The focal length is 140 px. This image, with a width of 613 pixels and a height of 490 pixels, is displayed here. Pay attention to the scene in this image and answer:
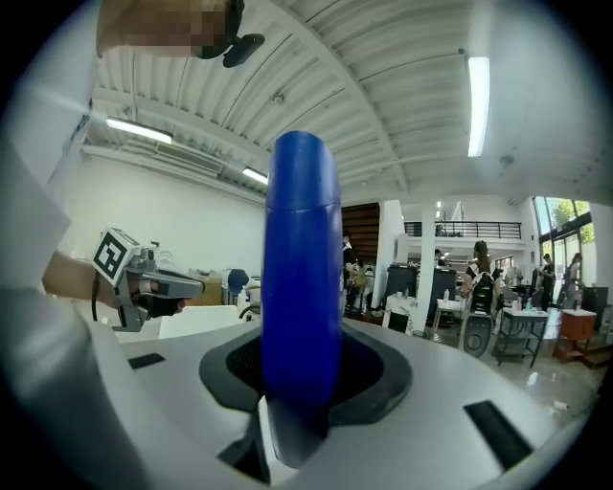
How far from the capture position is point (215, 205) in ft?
9.848

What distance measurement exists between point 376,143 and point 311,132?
35.86 inches

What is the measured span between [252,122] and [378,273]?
3.368 meters

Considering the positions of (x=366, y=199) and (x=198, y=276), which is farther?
(x=366, y=199)

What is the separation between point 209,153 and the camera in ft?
7.017

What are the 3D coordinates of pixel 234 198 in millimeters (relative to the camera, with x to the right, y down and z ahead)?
(-1829, -1186, 3325)

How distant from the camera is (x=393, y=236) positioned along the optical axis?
343.1 cm

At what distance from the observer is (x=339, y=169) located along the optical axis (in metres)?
2.463

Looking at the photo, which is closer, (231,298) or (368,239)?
(231,298)

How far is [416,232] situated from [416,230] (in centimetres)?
10.4

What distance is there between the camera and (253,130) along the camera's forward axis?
1.688 metres

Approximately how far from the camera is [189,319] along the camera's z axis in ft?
3.466

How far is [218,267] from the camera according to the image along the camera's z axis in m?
3.146

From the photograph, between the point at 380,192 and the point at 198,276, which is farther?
the point at 380,192

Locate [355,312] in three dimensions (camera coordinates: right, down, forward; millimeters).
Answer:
(975, 1341, 2689)

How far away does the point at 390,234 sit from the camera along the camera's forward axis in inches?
128.13

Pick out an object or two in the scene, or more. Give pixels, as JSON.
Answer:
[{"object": "upright blue bottle", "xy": [303, 258]}]

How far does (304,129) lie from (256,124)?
26.00 inches
